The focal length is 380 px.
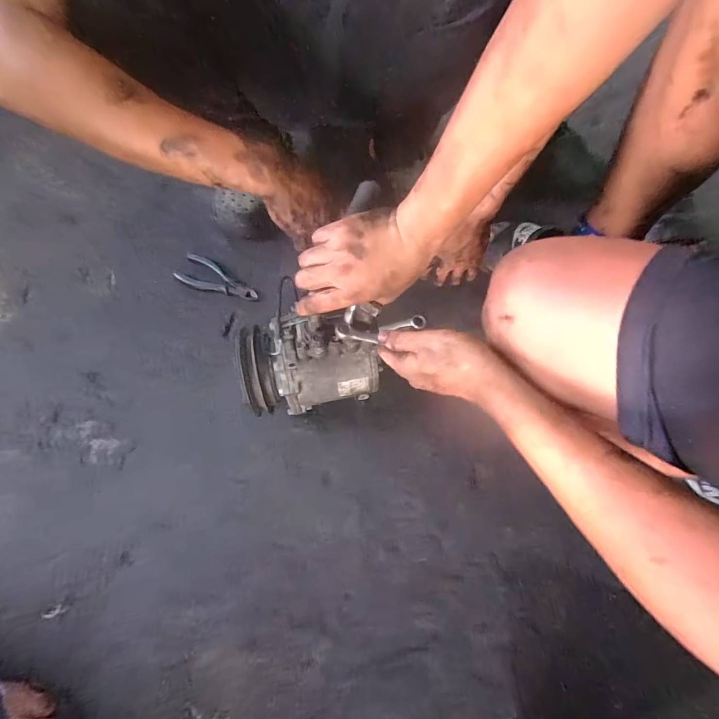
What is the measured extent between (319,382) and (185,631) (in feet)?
1.171

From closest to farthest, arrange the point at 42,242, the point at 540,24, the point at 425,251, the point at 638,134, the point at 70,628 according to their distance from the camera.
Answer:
the point at 540,24
the point at 425,251
the point at 638,134
the point at 70,628
the point at 42,242

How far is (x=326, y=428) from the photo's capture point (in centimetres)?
58.9

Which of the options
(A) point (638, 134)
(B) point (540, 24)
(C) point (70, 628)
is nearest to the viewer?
(B) point (540, 24)

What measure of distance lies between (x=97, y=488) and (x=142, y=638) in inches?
8.10

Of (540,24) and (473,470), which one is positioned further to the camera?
(473,470)

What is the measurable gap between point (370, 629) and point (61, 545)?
1.412 ft

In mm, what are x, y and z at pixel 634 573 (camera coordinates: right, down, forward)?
(180, 139, 249)

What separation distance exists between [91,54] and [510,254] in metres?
0.427

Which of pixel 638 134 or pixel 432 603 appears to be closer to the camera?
pixel 638 134

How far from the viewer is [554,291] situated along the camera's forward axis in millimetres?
317

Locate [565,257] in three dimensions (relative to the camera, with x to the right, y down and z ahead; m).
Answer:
(0.176, -0.087, 0.325)

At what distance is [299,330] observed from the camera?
0.475 metres

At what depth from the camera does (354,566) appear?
0.520 metres

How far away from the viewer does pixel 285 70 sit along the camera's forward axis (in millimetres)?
559

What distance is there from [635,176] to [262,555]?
65.7 centimetres

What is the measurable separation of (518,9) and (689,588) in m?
0.367

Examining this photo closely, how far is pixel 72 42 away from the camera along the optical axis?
0.342 m

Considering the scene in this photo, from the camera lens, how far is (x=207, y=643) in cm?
48.1

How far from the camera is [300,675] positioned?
0.476 meters

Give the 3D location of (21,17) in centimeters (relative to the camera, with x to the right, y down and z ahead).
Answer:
(-28.0, -28.3, 31.5)

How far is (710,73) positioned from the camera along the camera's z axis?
335 millimetres

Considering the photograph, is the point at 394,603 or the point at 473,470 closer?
the point at 394,603
